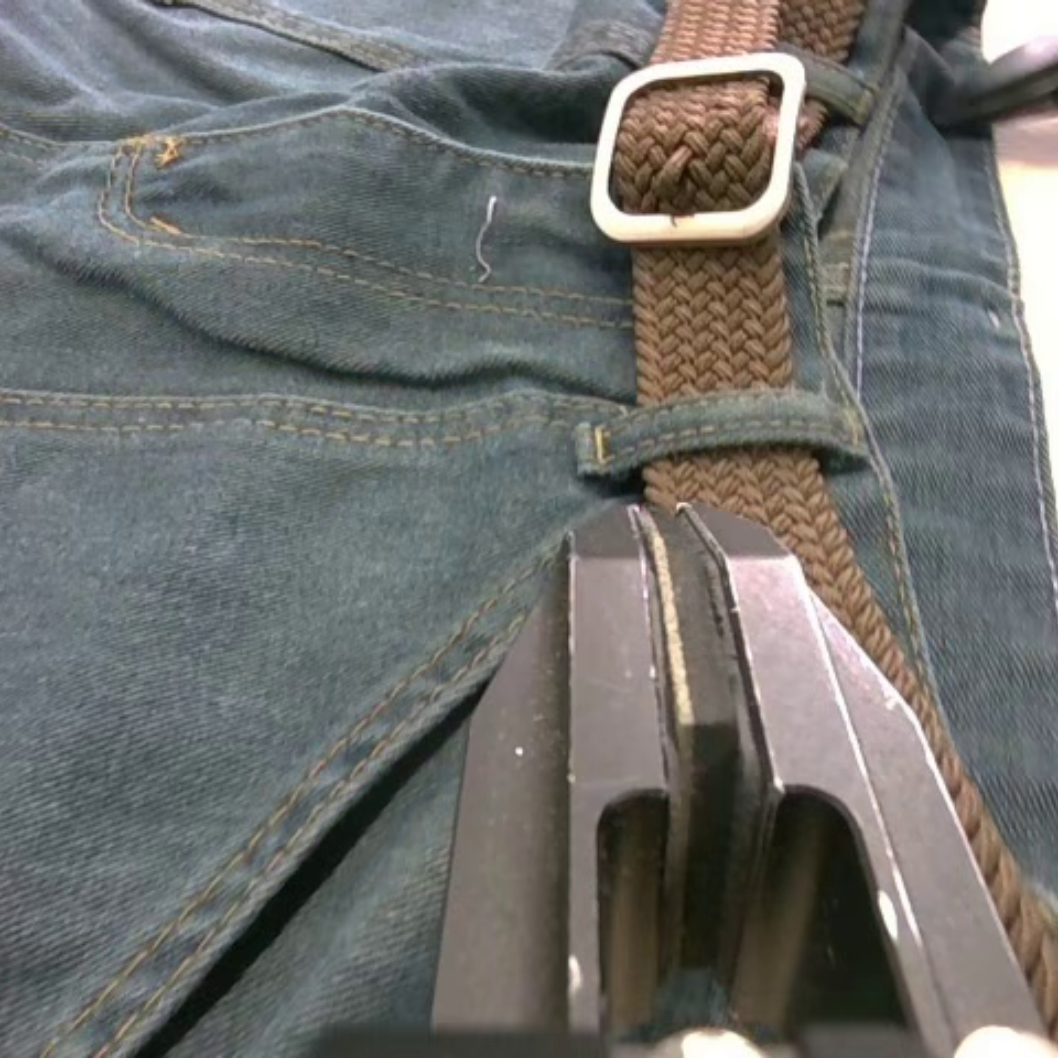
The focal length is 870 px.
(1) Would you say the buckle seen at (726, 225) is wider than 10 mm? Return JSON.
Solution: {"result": true}
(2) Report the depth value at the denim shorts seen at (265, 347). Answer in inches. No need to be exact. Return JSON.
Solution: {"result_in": 6}
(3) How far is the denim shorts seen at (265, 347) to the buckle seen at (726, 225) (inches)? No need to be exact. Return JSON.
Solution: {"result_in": 3}
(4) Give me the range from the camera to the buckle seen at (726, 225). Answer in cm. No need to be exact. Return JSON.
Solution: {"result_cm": 14}
